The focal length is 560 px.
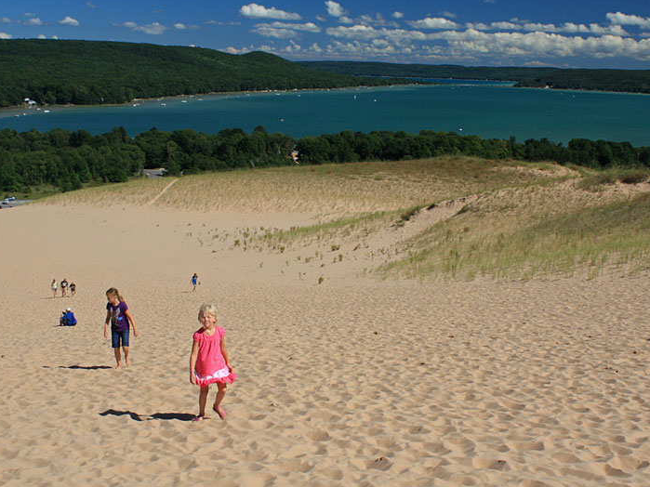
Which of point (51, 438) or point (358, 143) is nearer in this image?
point (51, 438)

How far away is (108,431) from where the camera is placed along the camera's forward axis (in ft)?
20.8

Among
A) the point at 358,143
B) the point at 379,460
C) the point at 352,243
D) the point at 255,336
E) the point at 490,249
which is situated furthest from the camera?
the point at 358,143

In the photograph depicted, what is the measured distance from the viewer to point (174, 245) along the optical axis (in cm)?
3084

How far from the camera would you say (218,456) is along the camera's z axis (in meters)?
5.54

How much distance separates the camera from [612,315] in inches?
437

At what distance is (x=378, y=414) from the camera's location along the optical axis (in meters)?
6.65

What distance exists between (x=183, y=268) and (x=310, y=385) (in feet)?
59.5

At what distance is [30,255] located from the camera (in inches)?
1155

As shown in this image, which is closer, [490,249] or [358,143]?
[490,249]

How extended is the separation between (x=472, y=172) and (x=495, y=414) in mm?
41381

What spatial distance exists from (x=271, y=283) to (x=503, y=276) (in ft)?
27.1

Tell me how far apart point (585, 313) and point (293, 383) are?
6.69 m

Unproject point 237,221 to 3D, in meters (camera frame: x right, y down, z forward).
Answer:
(-5.85, -1.46, 37.47)

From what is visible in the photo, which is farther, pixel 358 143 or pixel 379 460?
pixel 358 143

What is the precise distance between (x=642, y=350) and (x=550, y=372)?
180cm

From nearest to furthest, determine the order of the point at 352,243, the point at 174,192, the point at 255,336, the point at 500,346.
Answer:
the point at 500,346
the point at 255,336
the point at 352,243
the point at 174,192

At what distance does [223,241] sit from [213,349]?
25290 mm

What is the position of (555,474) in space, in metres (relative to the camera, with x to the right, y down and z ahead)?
(1.97, 1.98, 4.83)

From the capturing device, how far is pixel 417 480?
483cm

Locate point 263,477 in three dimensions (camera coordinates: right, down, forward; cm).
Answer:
(-55, 210, 503)

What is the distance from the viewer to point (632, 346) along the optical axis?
8989 millimetres

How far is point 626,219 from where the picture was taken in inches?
813
